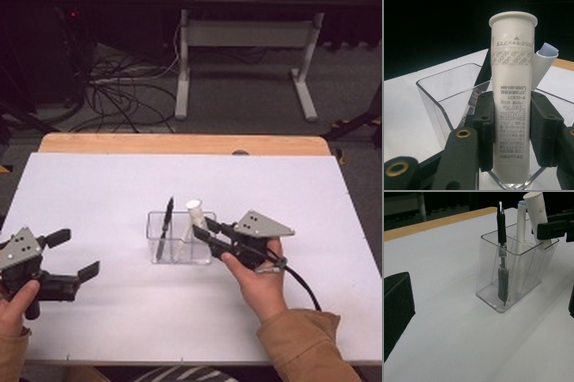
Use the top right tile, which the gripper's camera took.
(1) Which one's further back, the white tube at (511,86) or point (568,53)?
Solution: point (568,53)
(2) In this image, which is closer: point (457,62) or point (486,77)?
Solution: point (486,77)
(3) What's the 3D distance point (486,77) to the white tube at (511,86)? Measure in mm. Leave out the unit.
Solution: 78
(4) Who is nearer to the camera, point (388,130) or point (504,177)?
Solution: point (504,177)
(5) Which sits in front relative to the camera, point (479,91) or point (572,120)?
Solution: point (572,120)
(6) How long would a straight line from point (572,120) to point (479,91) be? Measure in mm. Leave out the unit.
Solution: 79
